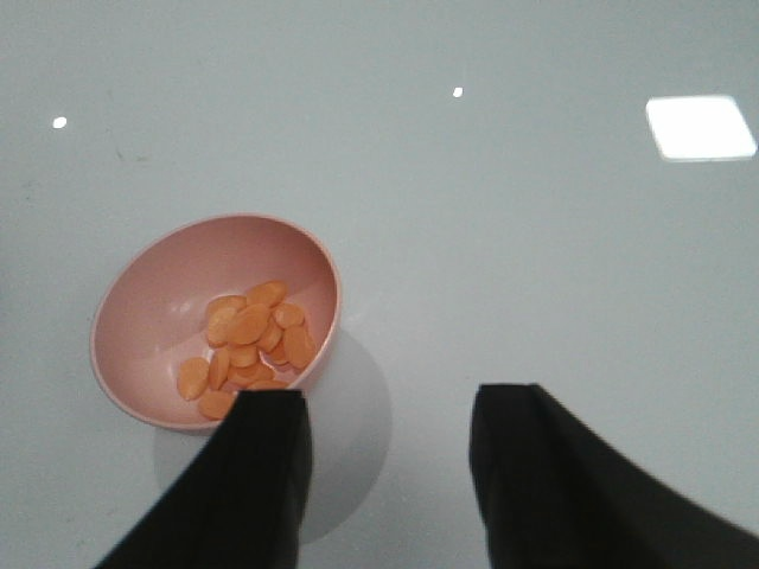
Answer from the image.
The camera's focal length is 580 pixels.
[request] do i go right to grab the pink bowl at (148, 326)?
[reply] Nope.
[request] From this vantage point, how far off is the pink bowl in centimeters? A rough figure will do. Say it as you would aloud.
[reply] Thirty-three centimetres.
